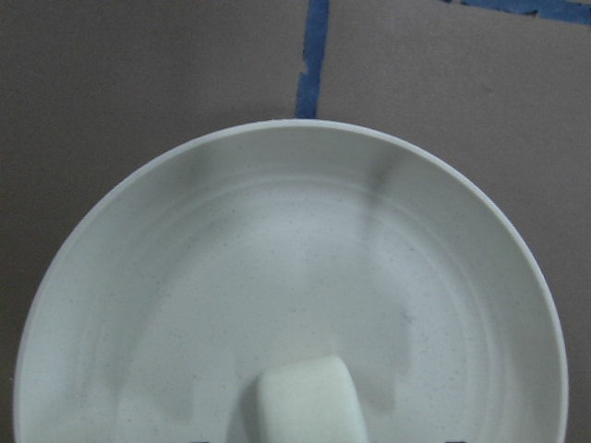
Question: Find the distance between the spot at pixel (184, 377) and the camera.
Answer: 0.180 m

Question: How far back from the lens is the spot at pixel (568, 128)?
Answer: 0.199 m

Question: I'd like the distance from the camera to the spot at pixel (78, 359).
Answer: 0.167 m

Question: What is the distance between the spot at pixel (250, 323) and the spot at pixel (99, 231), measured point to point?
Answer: 0.071 m

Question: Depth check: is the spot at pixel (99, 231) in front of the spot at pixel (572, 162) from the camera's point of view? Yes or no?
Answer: Yes

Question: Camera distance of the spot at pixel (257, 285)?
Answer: 0.183 m

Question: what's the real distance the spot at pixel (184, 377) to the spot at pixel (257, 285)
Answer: 0.049 m

